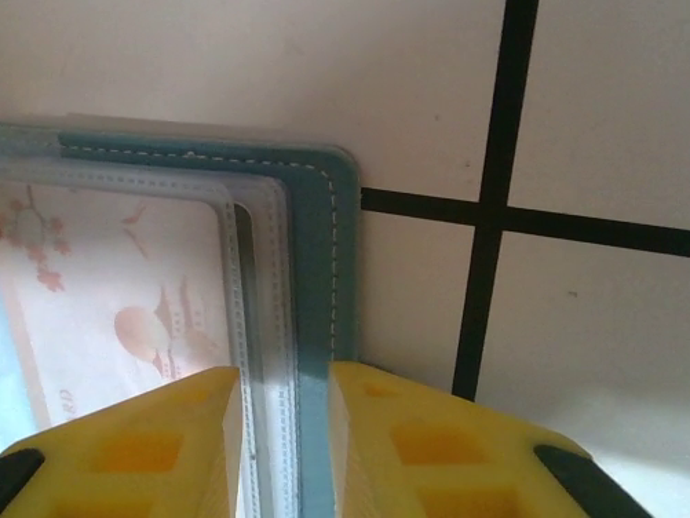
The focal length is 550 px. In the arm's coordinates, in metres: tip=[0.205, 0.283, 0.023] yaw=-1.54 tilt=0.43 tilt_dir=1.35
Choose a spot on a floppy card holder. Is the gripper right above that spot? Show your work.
Floppy card holder: at (316, 256)
Where the gripper would land: (297, 372)
Gap right in the picture ≈ 0.003 m
Gap up in the picture ≈ 0.023 m
Picture right, in the arm's axes = (cos(yaw), sin(yaw)) = (cos(-1.54), sin(-1.54)) = (0.031, -1.000)
Picture up, in the arm's axes = (-sin(yaw), cos(yaw)) = (1.000, 0.031)
Move = gap right × picture right + gap up × picture up = 0.003 × (0.031, -1.000) + 0.023 × (1.000, 0.031) = (0.023, -0.002) m
New position = tip + move = (0.205, 0.283) + (0.023, -0.002) = (0.228, 0.281) m
Length of the move = √(0.023² + (-0.002)²) = 0.023 m
Lined up (within 0.02 m)? 0.023 ≥ 0.02, so no
